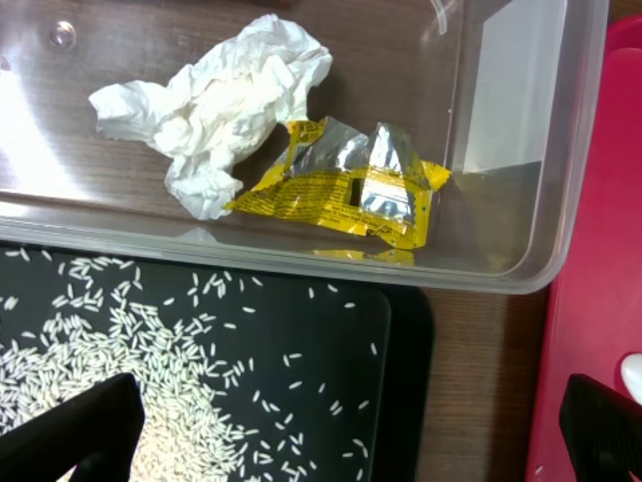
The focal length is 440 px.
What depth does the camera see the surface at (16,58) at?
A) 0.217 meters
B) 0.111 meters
A)
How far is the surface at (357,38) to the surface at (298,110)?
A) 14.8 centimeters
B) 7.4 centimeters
B)
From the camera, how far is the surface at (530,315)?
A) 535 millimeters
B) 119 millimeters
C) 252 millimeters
C)
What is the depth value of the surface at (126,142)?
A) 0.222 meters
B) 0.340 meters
A)
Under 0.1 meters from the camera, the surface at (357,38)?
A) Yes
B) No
B)
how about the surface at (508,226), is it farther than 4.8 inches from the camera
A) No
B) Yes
B)
